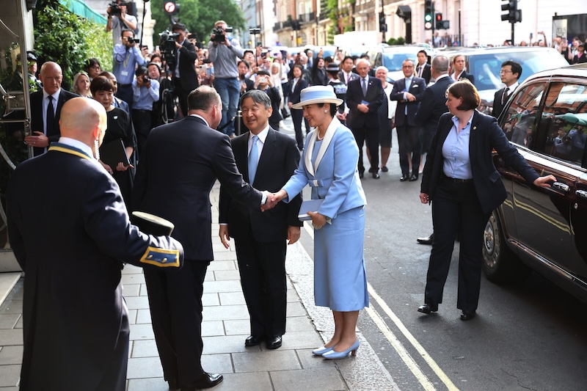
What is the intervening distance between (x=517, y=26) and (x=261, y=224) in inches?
1613

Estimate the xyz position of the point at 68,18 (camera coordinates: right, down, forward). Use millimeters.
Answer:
(-2972, -2337, 10797)

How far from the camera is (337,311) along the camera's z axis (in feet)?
17.7

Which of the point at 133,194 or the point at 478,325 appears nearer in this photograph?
the point at 133,194

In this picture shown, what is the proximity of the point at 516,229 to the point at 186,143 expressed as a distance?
3109 millimetres

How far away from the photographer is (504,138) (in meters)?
6.16

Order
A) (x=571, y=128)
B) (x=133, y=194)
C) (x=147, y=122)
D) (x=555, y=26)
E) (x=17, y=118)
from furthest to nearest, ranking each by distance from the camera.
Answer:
(x=555, y=26), (x=147, y=122), (x=17, y=118), (x=571, y=128), (x=133, y=194)

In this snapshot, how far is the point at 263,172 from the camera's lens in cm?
550

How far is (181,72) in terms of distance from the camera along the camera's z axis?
1302cm

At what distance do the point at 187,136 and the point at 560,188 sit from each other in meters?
2.69

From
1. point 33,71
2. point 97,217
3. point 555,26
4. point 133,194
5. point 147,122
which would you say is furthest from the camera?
point 555,26

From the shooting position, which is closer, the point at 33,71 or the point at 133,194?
the point at 133,194

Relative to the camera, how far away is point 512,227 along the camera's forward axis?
670cm

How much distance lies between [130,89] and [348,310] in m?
8.10

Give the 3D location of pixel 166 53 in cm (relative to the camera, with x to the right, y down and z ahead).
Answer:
(-202, -227, 1304)

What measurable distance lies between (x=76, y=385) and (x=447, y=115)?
12.7 feet

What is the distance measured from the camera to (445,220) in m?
6.36

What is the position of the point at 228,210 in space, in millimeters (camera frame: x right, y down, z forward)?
(-449, 101, 5645)

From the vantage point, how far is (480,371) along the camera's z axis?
5320 mm

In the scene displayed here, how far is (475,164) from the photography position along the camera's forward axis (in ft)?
20.2

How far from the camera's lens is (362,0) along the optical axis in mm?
74188

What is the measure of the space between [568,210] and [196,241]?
102 inches

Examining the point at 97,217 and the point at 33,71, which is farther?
the point at 33,71
